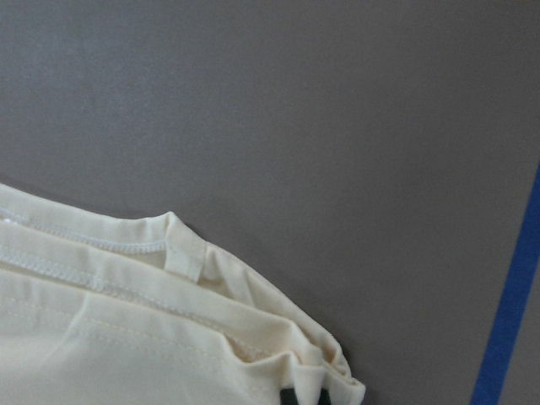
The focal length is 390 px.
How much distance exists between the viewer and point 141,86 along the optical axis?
0.198 meters

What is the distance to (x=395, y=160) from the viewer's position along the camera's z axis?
0.176 m

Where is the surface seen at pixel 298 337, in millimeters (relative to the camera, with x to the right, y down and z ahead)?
(11, 58, 165)

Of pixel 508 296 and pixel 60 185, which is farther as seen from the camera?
pixel 60 185

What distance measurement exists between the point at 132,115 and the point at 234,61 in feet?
0.189

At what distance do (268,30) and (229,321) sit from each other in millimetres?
140

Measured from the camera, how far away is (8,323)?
0.184 meters

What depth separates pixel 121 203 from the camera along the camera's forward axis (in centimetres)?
19.1

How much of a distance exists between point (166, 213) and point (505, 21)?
0.180m

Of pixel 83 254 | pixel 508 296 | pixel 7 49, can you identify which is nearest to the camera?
pixel 508 296

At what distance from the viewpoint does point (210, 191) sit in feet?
0.609

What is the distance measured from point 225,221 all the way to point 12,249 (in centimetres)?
10.6

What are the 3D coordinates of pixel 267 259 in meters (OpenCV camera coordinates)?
(-0.001, 0.026, 0.177)

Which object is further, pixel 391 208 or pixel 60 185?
pixel 60 185

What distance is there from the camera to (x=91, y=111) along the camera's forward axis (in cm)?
20.0

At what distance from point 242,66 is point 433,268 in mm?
129

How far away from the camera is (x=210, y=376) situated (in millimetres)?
169

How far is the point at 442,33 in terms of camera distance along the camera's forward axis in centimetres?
18.1

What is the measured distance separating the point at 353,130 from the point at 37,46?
17.5 centimetres

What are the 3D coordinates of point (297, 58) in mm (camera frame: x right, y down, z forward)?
(13, -69, 189)

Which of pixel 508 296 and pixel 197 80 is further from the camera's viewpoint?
pixel 197 80

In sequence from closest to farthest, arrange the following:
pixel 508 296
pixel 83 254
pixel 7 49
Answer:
pixel 508 296 < pixel 83 254 < pixel 7 49

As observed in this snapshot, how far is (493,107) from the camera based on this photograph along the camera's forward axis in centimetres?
17.3
